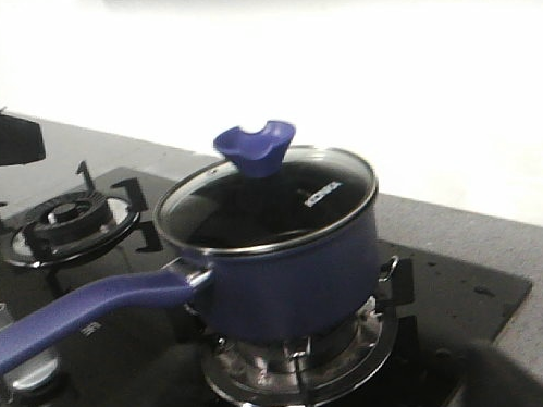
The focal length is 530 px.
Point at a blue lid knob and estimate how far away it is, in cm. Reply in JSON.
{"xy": [258, 151], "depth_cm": 38.0}
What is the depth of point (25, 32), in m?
1.156
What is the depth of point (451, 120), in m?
0.592
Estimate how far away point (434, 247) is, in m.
0.577
